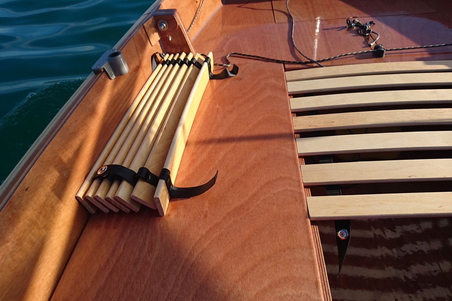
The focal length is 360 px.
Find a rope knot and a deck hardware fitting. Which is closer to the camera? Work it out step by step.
Rope knot: pixel (363, 29), depth: about 139.3 cm
Deck hardware fitting: pixel (111, 64), depth: about 100.4 cm
Depths: 100.4 < 139.3
Closer to the camera: deck hardware fitting
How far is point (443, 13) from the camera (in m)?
1.46
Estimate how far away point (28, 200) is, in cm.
72.5
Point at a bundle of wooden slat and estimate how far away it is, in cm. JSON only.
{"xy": [148, 138], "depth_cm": 92.5}
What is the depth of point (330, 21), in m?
1.51
